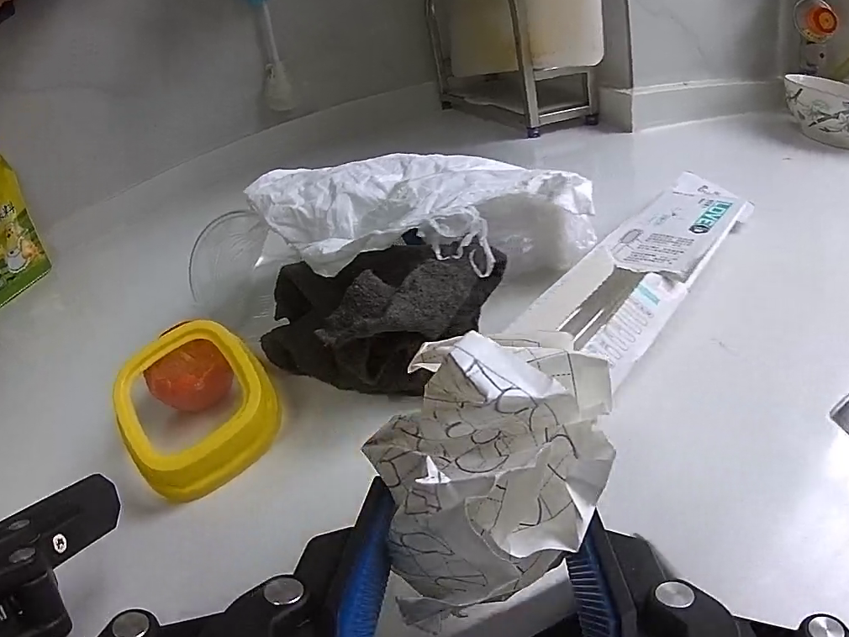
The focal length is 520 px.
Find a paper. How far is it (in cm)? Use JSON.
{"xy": [496, 476], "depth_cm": 9.4}
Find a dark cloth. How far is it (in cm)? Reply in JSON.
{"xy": [355, 332], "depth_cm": 16.8}
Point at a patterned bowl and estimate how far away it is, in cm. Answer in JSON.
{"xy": [832, 112], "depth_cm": 35.8}
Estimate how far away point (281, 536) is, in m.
0.164
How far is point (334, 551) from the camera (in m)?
0.089
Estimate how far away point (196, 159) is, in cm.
50.4
